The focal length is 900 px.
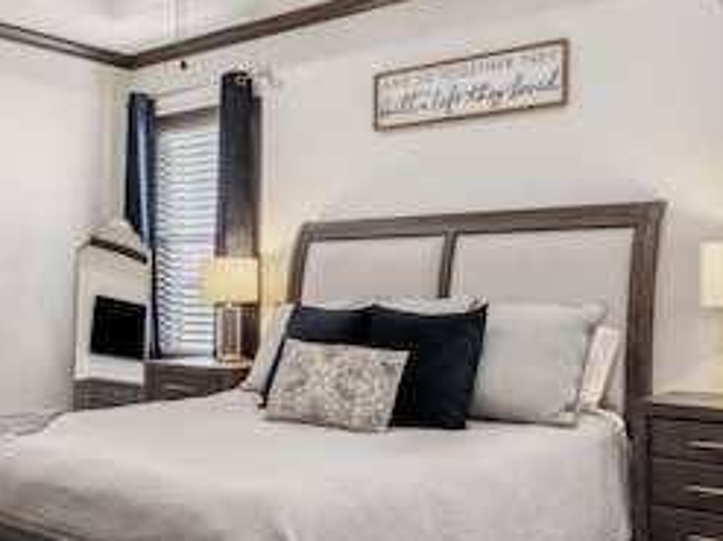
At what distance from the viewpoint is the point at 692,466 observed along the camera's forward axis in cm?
313

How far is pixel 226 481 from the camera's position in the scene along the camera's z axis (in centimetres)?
224

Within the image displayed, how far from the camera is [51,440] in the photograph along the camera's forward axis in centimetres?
276

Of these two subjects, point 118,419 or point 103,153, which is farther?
point 103,153

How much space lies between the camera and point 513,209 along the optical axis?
4.19 meters

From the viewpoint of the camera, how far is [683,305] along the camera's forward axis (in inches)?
144

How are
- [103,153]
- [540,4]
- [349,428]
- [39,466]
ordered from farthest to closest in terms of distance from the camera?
[103,153], [540,4], [349,428], [39,466]

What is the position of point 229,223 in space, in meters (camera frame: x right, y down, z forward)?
(-0.77, -0.27, 5.25)

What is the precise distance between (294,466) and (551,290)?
180 cm

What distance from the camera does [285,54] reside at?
5188 mm

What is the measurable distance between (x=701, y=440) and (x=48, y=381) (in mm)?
4058

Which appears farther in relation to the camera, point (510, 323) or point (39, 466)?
point (510, 323)

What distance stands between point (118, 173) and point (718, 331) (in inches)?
160

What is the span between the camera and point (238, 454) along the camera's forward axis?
2615mm

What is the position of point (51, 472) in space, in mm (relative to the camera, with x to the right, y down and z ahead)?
(-864, 564, 2503)

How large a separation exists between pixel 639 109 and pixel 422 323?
1389 millimetres

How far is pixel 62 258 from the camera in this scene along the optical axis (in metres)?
5.77

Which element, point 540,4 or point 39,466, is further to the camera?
point 540,4

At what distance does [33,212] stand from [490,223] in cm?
300

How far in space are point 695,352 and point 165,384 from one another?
2.69m

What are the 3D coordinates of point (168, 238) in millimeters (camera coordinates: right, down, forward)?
(-1265, -207, 5911)

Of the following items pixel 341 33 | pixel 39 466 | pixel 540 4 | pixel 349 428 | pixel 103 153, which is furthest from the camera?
pixel 103 153

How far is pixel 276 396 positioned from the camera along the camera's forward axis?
132 inches
